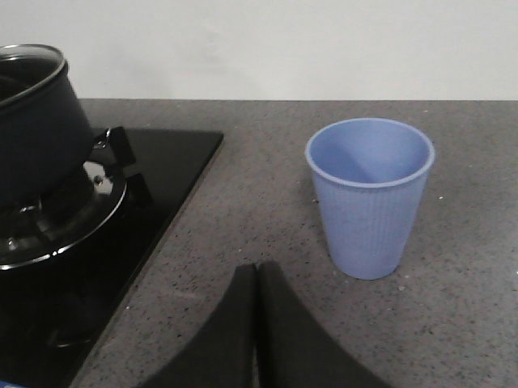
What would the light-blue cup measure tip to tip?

11.6 cm

